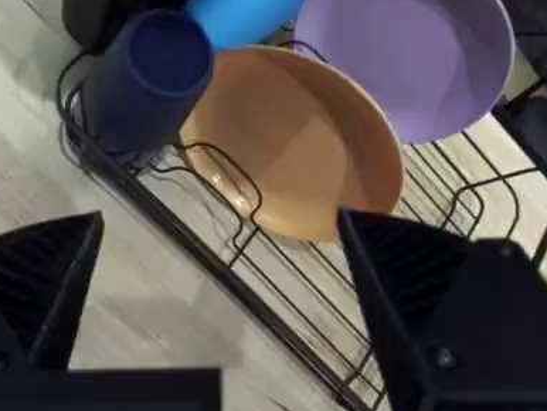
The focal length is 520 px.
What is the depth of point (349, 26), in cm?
44.8
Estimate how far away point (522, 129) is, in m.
1.304
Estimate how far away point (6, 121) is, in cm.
39.5
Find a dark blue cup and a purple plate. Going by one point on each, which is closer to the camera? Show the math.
Dark blue cup: pixel (148, 78), depth ≈ 27.3 cm
Purple plate: pixel (413, 36), depth ≈ 43.0 cm
Depths: 27.3 < 43.0
Closer: dark blue cup
